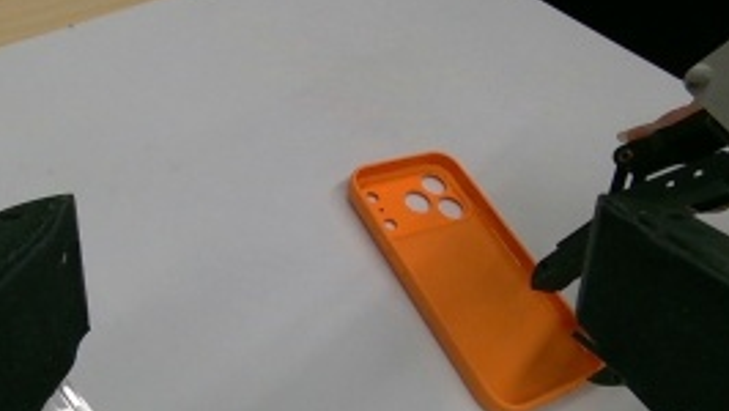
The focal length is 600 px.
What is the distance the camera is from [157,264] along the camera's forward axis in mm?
277

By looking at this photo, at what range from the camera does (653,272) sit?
0.09m

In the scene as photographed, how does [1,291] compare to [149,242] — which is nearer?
[1,291]

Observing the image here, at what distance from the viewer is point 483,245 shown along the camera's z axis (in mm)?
346

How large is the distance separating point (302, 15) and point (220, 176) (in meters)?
0.19

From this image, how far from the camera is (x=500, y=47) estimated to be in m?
0.51

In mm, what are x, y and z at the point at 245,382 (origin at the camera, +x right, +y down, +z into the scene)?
(-51, 76, 250)

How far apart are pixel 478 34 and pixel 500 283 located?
26.2cm

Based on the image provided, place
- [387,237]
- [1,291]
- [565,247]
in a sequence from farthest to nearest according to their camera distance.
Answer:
1. [387,237]
2. [565,247]
3. [1,291]

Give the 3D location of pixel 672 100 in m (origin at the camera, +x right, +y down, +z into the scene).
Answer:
(0.253, -0.087, 0.526)

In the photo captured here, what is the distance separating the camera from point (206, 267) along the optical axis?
0.930ft

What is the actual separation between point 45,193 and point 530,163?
30.0 centimetres

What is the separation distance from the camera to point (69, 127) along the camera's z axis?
1.046ft

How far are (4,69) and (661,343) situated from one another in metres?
0.37

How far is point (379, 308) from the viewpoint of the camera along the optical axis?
29.8 centimetres

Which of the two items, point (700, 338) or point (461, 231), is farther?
point (461, 231)

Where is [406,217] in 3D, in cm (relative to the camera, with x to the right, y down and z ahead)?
(2.3, 0.7, 34.3)

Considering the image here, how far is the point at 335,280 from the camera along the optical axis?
0.988 ft

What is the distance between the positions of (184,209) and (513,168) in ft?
0.71

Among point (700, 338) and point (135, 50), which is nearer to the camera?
point (700, 338)

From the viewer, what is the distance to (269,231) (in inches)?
12.19

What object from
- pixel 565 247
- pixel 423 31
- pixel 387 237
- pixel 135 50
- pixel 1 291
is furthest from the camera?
pixel 423 31

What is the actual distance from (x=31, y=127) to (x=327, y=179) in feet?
0.55
